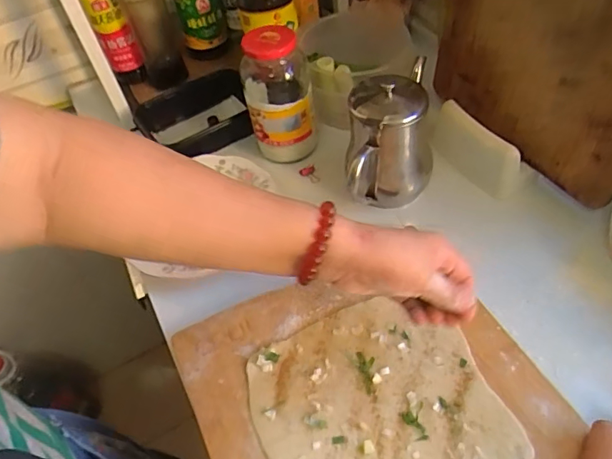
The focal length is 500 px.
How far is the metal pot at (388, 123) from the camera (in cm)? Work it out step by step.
Edges: (382, 74), (391, 208)
Real size ≈ 15.5 cm
Size in pixels = √((391 − 382)² + (208 − 74)²) = 134 px
Depth = focal length × real size ÷ size in pixels = 500 × 15.5 ÷ 134 = 57.8 cm
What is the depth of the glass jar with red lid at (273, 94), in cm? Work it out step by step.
Edges: (264, 25), (292, 163)
Real size ≈ 18.1 cm
Size in pixels = √((292 − 264)² + (163 − 25)²) = 141 px
Depth = focal length × real size ÷ size in pixels = 500 × 18.1 ÷ 141 = 64.2 cm
